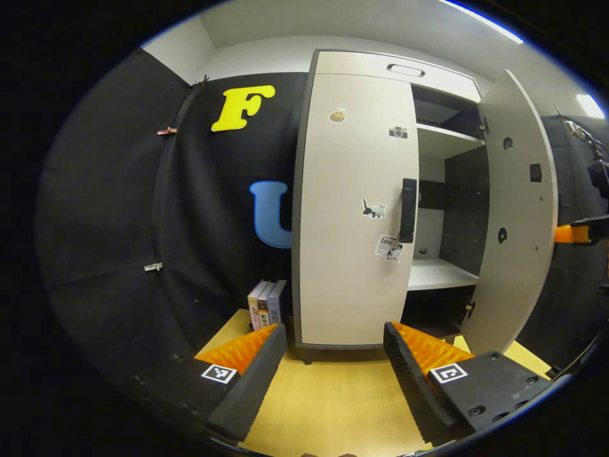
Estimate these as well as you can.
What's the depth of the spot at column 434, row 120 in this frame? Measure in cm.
56.7 centimetres
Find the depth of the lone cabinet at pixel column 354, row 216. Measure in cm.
41.4 centimetres
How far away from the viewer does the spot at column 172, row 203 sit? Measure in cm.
83.6 centimetres
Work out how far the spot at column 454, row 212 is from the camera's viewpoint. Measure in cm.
58.0 centimetres
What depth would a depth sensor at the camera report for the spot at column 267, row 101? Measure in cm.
80.1 centimetres
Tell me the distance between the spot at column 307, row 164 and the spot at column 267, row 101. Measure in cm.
70.1 centimetres
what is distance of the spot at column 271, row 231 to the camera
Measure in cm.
87.8 centimetres
